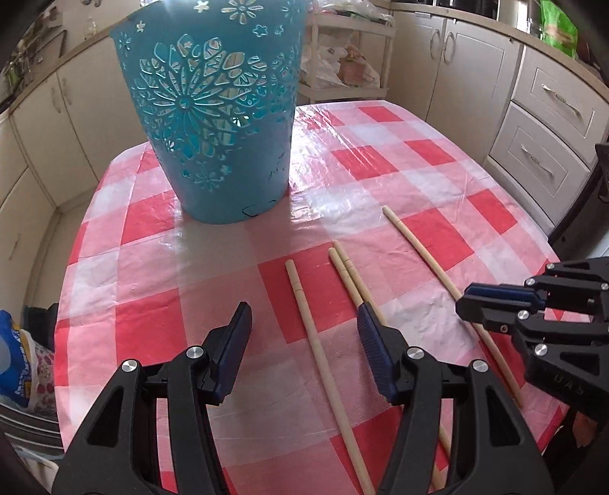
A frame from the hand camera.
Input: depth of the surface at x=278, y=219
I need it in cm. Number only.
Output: 17.8
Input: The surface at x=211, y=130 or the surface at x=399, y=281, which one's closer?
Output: surface at x=211, y=130
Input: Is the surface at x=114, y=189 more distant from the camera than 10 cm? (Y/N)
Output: Y
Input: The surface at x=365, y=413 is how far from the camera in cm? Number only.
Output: 9.5
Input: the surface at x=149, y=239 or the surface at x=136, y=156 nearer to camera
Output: surface at x=149, y=239
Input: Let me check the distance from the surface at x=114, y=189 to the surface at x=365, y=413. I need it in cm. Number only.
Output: 31.3
